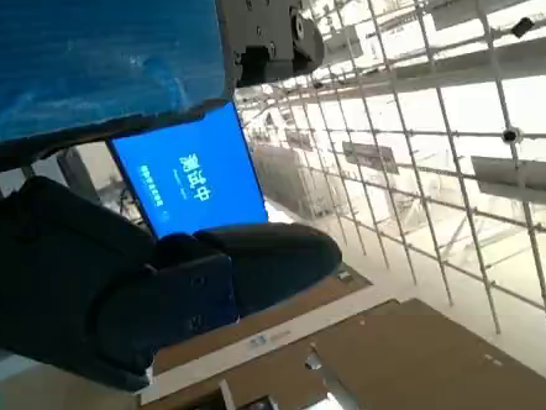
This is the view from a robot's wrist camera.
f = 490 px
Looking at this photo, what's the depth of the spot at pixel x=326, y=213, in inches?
204.1 in
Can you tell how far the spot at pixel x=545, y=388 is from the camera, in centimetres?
263.7 cm
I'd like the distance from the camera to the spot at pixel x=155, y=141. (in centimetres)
121.1 cm
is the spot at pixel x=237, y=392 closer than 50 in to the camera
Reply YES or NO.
NO
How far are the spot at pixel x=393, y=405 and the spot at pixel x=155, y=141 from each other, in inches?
83.4 in
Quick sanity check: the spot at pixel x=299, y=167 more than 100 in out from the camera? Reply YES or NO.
YES
